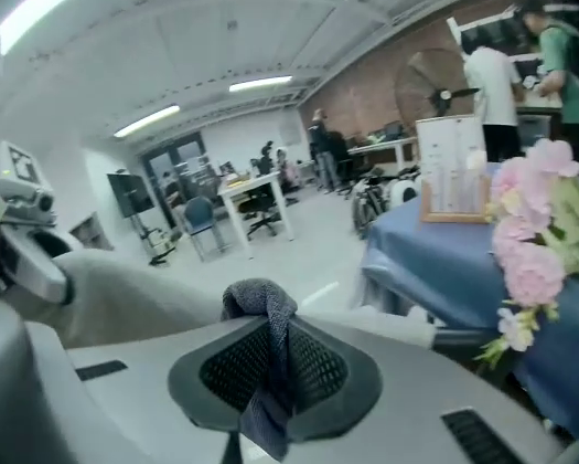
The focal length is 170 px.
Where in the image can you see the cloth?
(260,309)

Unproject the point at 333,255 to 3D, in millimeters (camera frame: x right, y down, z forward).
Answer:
(373, 199, 1382)

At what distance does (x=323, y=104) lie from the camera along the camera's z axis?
12.001ft

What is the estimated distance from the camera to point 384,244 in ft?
0.667

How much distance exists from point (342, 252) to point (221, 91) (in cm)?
370.7

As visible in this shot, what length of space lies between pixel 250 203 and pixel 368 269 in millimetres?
2215

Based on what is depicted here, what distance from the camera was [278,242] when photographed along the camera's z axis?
6.525 ft

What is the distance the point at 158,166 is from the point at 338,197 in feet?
16.326

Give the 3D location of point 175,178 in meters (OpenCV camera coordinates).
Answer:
(-3.348, -1.612, 4.230)

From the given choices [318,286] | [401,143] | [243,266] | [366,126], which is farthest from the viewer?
[366,126]

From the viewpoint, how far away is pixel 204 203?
2376mm

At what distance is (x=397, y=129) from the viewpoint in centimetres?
213.6

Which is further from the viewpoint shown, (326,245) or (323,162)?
(323,162)

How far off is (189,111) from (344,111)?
354.8 centimetres

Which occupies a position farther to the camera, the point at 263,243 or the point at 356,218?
the point at 263,243

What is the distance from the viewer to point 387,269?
179 mm

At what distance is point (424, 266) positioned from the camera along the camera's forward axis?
149 mm

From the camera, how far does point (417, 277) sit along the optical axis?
0.154m
